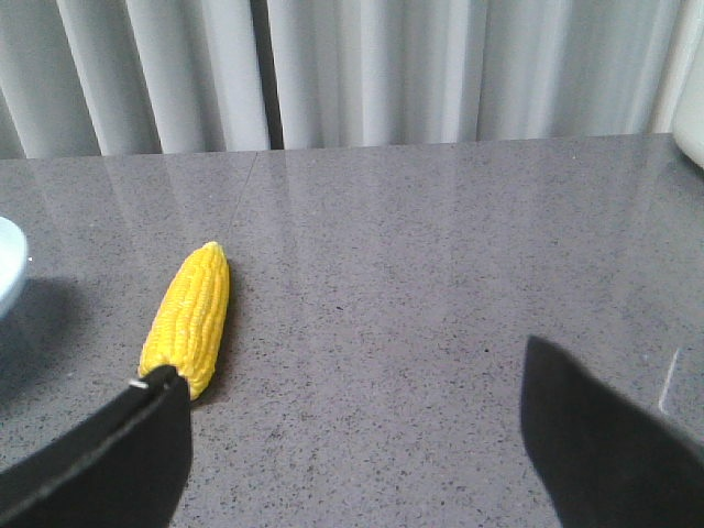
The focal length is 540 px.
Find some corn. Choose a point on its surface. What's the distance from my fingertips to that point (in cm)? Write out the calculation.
Where the fingertips would meet: pixel (362, 399), depth ≈ 11.7 cm
Corn: pixel (184, 336), depth ≈ 36.9 cm
Forward = object depth − fingertip depth = 36.9 − 11.7 = 25.2 cm
Right of the fingertips ≈ -11.5 cm
Down from the fingertips ≈ 2.6 cm
Total distance = √(forward² + right² + down²) = √(25.2² + (-11.5)² + 2.6²) = 27.8 cm
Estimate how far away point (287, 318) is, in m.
0.46
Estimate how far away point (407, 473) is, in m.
0.33
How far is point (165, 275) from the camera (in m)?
0.52
